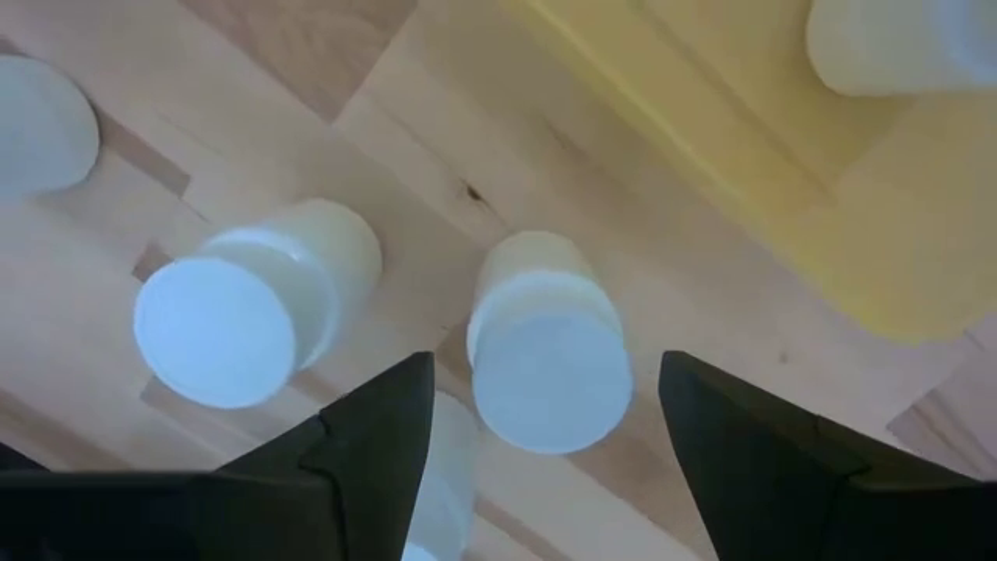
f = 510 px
Relative to my fingers, the round white cap at (215,340) is on my left.
The camera is separated from the round white cap at (215,340) by 4.2 in.
In the tool frame, the up-or-down offset from the tool line to the round white cap at (215,340) is 0.3 in up.
